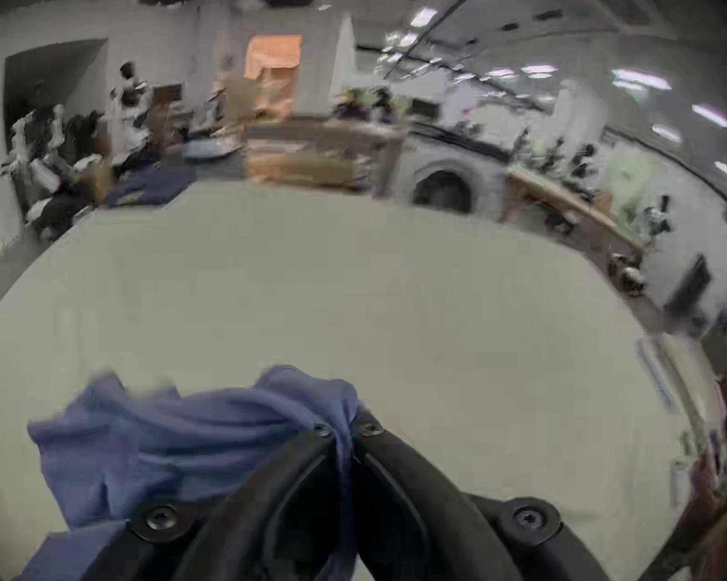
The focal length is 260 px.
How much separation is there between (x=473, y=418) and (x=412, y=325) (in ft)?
0.557

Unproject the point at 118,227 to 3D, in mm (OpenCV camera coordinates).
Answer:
(-601, -164, 434)

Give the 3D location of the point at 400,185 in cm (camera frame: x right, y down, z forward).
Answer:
(19.2, -52.3, 122.6)

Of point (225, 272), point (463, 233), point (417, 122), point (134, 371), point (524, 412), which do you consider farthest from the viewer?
point (417, 122)

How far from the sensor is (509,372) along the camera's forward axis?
1.193 feet

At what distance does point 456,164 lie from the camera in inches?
44.63

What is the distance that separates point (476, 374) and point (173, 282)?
1.657 feet

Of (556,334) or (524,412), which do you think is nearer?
(524,412)

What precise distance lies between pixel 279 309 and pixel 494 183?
4.262 ft

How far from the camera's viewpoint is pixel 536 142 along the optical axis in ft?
15.287

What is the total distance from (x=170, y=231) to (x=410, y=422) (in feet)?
1.966

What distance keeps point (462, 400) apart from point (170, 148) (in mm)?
4697

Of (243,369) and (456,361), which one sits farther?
(456,361)

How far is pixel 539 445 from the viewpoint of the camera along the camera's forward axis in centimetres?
26.9

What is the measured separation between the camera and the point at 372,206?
76.4cm

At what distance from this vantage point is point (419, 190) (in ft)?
4.152

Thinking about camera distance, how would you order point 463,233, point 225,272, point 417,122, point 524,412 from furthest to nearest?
point 417,122, point 463,233, point 225,272, point 524,412

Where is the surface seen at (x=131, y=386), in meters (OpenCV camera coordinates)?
(-0.278, 0.115, 0.213)

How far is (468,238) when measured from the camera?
0.724m

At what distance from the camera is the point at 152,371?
0.781 ft

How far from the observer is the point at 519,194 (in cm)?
124.5

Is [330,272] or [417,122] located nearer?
[330,272]

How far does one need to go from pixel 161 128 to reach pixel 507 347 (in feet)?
15.332
